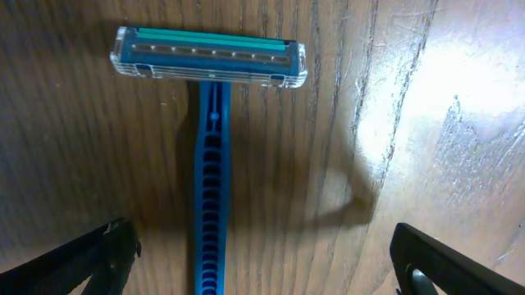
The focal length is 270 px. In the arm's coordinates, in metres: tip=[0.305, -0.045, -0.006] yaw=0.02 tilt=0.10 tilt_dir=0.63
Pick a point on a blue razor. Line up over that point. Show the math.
Blue razor: pixel (211, 204)
Spot straight below the gripper: (258, 229)
Gap right in the picture: about -0.016 m
Gap up in the picture: about 0.016 m
Picture right, in the arm's axes = (cos(yaw), sin(yaw)) = (cos(0.02), sin(0.02)) = (1.000, 0.020)
Picture up, in the arm's axes = (-sin(yaw), cos(yaw)) = (-0.020, 1.000)
Move = gap right * picture right + gap up * picture up = -0.016 * (1.000, 0.020) + 0.016 * (-0.020, 1.000) = (-0.016, 0.016) m
Goal = tip + move = (0.305, -0.045) + (-0.016, 0.016) = (0.289, -0.029) m
Distance to move = sqrt((-0.016)^2 + 0.016^2) = 0.023 m
Already lined up (within 0.02 m)? 0.023 >= 0.02, so no
